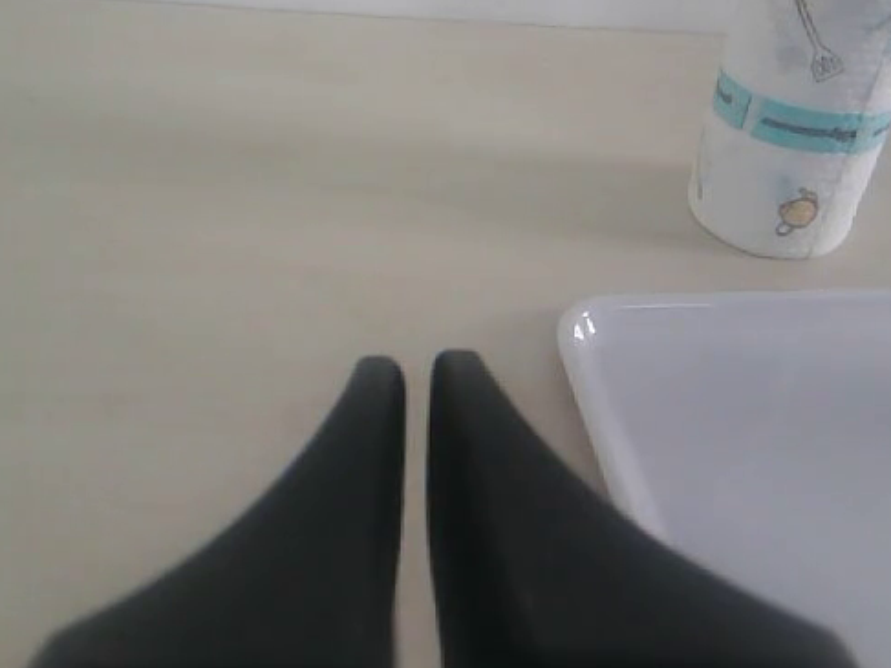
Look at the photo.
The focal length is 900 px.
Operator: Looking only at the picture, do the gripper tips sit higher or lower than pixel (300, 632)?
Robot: higher
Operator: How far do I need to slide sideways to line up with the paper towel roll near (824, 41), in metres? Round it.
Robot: right: 0.17 m
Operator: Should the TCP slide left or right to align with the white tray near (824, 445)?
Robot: right
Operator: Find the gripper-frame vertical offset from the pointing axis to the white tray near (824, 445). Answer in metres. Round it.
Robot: down: 0.12 m
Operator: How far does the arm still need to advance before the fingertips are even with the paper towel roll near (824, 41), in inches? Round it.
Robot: ~11 in
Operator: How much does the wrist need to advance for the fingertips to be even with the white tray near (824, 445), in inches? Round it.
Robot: ~7 in
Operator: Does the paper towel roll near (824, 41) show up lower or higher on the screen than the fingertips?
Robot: higher
